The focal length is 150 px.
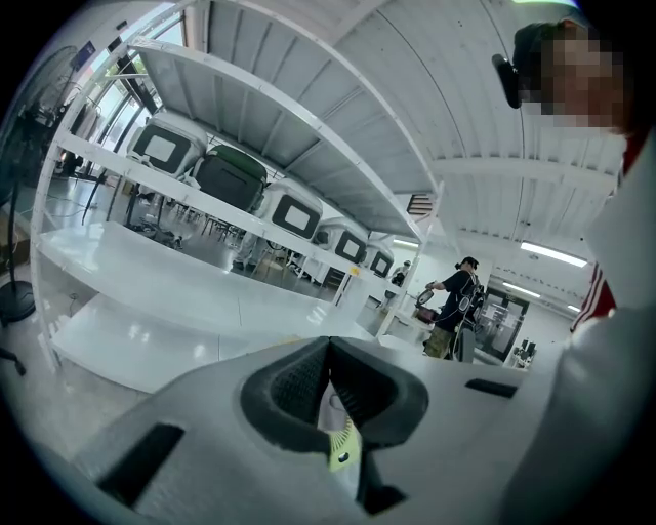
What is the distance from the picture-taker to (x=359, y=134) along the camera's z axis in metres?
0.877

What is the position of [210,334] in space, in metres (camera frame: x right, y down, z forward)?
(-0.393, 0.255, 0.418)

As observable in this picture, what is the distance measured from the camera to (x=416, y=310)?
1826 millimetres

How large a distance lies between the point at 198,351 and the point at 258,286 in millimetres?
691

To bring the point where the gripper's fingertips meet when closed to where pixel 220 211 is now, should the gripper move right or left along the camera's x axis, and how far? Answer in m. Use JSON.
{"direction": "left", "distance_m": 0.312}

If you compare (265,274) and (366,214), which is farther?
(265,274)

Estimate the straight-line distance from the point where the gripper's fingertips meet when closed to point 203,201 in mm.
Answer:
477

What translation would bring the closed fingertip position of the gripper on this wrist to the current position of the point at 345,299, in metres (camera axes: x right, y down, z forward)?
(0.186, 0.358, 1.420)

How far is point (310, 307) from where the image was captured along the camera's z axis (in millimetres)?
1107

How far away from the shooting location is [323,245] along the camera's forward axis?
86.6 centimetres

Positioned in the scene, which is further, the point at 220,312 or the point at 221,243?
the point at 221,243

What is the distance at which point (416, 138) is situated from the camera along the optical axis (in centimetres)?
151.4

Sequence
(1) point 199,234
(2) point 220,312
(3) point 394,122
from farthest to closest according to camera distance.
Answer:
(1) point 199,234 → (3) point 394,122 → (2) point 220,312

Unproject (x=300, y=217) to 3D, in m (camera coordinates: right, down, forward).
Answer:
(-0.126, -0.202, 0.727)

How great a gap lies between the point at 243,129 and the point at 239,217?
646 millimetres

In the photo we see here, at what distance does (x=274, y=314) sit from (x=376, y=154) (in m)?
1.267

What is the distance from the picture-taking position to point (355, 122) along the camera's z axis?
781mm

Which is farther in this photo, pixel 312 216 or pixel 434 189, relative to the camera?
pixel 434 189

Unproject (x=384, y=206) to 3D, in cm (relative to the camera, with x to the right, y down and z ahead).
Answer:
(36.0, -32.9, 89.5)

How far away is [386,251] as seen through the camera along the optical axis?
1066 millimetres

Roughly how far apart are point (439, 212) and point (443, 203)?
0.188 meters

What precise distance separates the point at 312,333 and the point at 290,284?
2443 mm

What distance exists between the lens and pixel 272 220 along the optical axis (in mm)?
645

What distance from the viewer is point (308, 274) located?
13.015ft

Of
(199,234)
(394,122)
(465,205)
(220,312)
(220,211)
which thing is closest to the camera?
(220,211)

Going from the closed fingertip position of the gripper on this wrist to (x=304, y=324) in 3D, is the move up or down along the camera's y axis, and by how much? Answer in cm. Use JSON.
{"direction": "down", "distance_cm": 29.7}

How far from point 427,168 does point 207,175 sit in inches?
50.39
